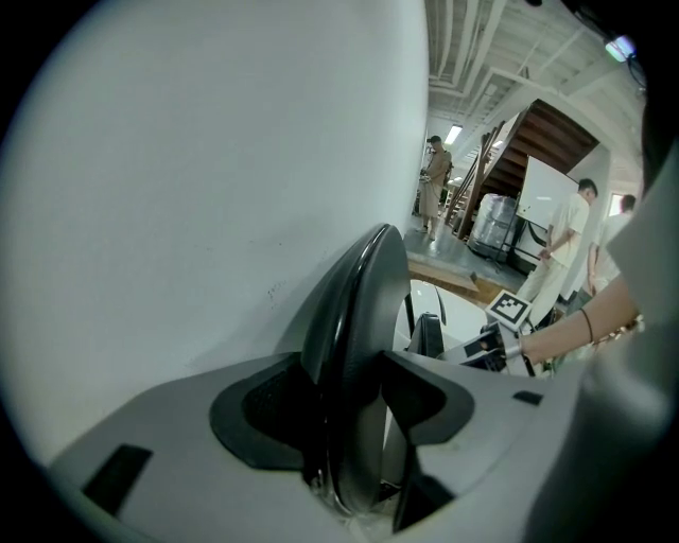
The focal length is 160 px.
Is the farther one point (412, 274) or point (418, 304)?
point (412, 274)

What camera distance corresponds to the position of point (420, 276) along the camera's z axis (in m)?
1.641

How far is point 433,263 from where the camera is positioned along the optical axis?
1.808 meters

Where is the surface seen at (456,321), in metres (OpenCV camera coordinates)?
(0.520, 0.224, 0.619)

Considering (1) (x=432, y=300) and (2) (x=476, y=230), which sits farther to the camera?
(2) (x=476, y=230)

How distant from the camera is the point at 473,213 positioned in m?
2.651

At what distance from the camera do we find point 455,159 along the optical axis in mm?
3401

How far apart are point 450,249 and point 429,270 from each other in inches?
38.05

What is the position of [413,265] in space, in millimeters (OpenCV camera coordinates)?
(828, -78, 1765)

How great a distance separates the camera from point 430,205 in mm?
2656

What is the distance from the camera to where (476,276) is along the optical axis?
61.10 inches

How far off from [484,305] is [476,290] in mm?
316

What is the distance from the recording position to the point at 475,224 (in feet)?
7.786

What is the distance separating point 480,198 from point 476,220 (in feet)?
2.249

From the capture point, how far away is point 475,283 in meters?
1.556

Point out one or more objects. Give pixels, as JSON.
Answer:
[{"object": "wooden staircase", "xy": [536, 144]}]

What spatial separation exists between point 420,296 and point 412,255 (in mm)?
1305

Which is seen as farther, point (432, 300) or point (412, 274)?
point (412, 274)
